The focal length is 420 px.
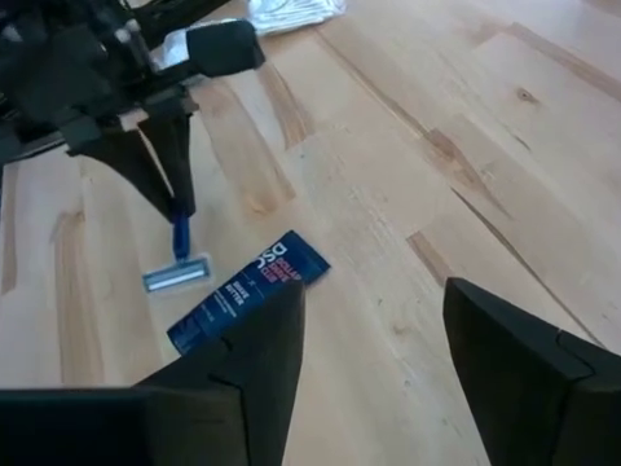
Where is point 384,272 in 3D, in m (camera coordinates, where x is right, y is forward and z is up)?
(0.046, 0.255, -0.024)

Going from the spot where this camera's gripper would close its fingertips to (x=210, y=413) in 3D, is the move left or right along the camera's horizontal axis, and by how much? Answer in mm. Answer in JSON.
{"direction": "left", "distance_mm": 31}

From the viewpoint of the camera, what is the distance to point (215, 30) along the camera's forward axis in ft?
0.821

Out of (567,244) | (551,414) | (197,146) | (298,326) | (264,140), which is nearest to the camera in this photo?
(551,414)

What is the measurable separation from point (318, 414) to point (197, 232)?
0.560 ft

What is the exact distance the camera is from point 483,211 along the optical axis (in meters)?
0.249

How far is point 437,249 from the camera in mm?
249

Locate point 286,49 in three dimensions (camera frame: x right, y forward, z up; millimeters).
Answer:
(-23, 413, 179)

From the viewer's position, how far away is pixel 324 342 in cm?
24.8

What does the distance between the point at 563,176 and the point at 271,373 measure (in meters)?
0.238

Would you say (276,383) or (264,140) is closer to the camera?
(276,383)

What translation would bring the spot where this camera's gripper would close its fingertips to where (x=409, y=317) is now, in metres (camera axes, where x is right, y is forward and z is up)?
(0.037, 0.127, -0.030)

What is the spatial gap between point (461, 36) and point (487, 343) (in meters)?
0.323

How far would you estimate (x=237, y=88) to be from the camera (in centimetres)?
41.1

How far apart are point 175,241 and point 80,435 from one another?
268mm

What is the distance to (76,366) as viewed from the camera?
0.311 meters

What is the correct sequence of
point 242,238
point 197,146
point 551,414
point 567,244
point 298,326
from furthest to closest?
point 197,146 → point 242,238 → point 567,244 → point 298,326 → point 551,414

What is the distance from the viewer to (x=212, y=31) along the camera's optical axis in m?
0.250

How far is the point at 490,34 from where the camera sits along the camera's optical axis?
32.1 cm

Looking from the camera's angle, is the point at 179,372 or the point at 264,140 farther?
the point at 264,140

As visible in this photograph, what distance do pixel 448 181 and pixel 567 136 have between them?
3.10 inches

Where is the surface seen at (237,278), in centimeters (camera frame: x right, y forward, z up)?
(-4.6, 27.3, -2.9)

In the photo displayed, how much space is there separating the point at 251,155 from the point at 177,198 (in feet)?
0.262

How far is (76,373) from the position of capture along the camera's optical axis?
1.009 ft

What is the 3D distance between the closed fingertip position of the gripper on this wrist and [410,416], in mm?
130

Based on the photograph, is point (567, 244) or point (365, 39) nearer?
point (567, 244)

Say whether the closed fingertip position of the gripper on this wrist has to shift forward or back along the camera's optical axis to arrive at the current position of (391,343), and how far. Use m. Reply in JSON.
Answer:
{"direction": "forward", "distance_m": 0.124}
